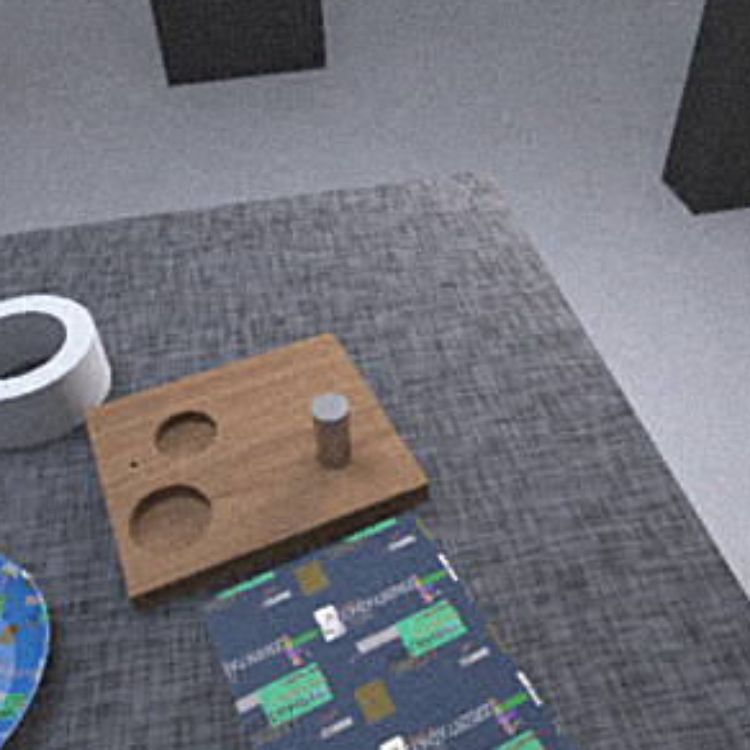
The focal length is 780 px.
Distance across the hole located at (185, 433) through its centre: 43 mm
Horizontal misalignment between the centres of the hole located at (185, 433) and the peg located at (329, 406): 106 mm
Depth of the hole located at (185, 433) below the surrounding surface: 11 mm
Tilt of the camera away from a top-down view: 46 degrees
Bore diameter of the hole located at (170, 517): 52 mm
